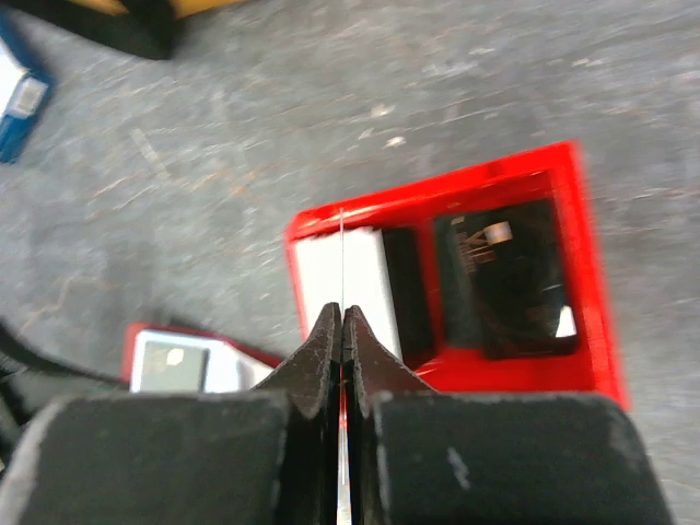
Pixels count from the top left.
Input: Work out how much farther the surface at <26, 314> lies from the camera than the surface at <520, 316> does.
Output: About 22 cm
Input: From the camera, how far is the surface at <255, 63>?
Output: About 34 cm
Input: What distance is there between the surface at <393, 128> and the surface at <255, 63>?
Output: About 13 cm
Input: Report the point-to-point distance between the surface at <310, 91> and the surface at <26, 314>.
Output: About 41 cm
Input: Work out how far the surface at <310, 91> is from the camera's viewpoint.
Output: About 32 cm
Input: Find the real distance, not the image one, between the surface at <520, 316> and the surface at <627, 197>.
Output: About 9 cm
